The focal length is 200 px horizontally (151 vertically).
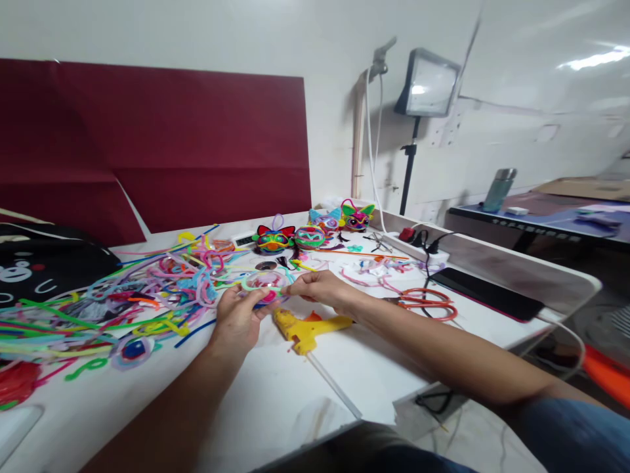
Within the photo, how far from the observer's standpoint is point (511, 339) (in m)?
0.30

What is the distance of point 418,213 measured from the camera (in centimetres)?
98.1

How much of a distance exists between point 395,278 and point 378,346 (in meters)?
0.19

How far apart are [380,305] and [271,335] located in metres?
0.19

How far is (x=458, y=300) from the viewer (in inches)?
14.69

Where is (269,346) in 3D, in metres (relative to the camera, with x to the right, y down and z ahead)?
(-0.069, 0.220, 0.303)

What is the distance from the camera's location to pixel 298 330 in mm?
306

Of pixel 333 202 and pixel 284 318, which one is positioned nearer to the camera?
pixel 284 318

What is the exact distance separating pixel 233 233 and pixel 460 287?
0.63 m

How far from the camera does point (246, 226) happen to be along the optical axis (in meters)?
0.66

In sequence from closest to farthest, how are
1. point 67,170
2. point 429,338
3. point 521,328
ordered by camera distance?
1. point 429,338
2. point 521,328
3. point 67,170

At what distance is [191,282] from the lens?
1.306 ft

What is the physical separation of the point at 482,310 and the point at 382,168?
660 millimetres

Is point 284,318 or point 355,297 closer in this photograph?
point 355,297

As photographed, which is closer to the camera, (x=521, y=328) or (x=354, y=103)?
(x=521, y=328)

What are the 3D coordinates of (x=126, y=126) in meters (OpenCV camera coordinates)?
(-0.446, -0.346, 0.478)

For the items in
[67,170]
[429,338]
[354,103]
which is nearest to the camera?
[429,338]

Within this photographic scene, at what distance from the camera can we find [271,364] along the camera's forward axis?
0.27 metres

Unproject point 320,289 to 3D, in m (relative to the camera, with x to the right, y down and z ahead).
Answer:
(0.008, 0.095, 0.274)

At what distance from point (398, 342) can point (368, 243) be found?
15.43 inches

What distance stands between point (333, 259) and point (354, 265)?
0.06 m

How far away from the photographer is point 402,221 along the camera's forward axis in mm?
641

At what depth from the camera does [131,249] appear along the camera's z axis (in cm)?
55.7
